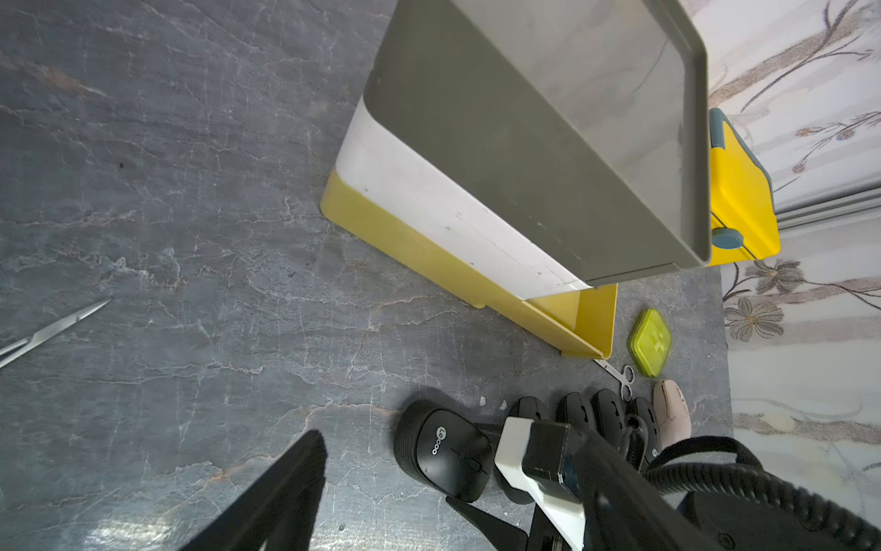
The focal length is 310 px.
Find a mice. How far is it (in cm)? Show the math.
Position in the image: (445, 454)
Edge pixels: (397, 427), (490, 473)
Apparent size = √((490 − 397)² + (473 − 427)²) = 104 px
Real size ≈ 9.5 cm
Depth = focal length × real size / apparent size = 310 × 9.5 / 104 = 28.3 cm
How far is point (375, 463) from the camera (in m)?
0.26
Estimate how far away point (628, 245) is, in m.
0.17
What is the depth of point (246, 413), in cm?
22.3
